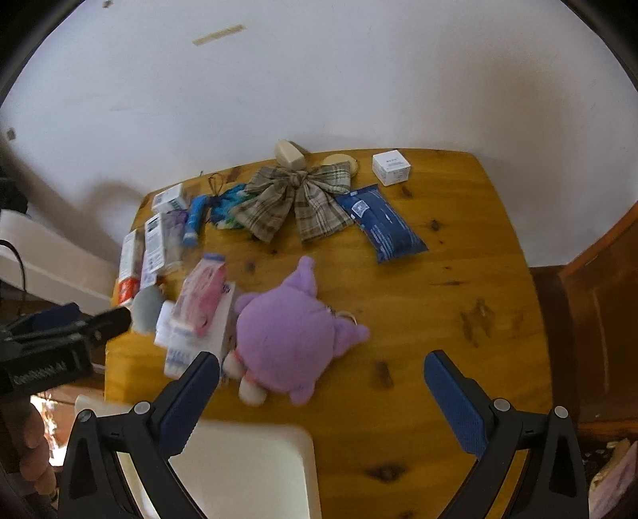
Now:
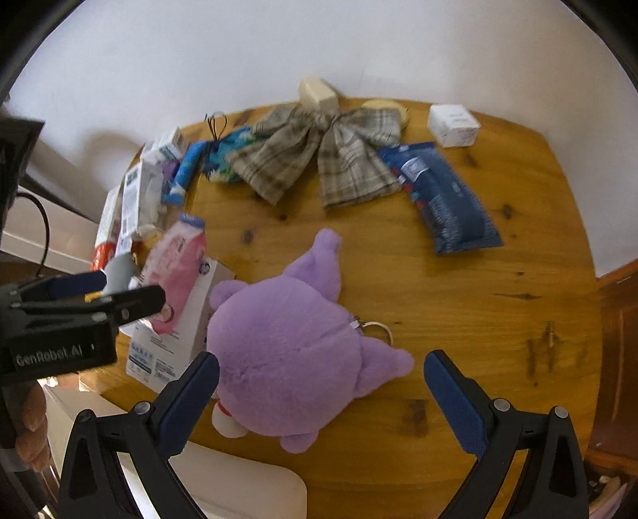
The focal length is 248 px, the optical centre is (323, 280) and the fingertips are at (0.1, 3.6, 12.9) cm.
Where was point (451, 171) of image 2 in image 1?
[386, 206]
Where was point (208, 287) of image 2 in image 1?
[231, 300]
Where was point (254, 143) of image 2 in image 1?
[249, 200]
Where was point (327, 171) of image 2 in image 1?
[302, 216]
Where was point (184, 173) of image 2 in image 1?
[194, 221]
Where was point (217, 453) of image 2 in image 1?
[236, 424]
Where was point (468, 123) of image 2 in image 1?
[401, 165]
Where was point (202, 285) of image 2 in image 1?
[226, 299]
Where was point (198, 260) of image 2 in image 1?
[222, 283]
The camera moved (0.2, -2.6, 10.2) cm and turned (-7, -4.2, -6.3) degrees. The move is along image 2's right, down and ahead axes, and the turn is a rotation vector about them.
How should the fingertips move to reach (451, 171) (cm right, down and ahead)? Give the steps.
Same point in image 1: (386, 206)
Lens distortion: too large to triangulate
Depth ≈ 18.2 cm
Right of the camera ≈ 11.4 cm
Down from the camera ≈ -9.6 cm
From the fingertips = (right, down, depth) − fingertips = (11.4, -9.6, 18.2) − (0.1, 3.6, 12.9) = (11.3, -13.2, 5.3) cm
If I closed now, would that point be between the fingertips? no
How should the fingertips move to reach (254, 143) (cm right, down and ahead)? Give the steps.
Same point in image 1: (249, 200)
Lens distortion: too large to triangulate
Depth ≈ 21.6 cm
Right of the camera ≈ -6.9 cm
Down from the camera ≈ -13.8 cm
From the fingertips = (right, down, depth) − fingertips = (-6.9, -13.8, 21.6) − (0.1, 3.6, 12.9) = (-7.0, -17.4, 8.7) cm
If I closed now, would that point be between the fingertips? no
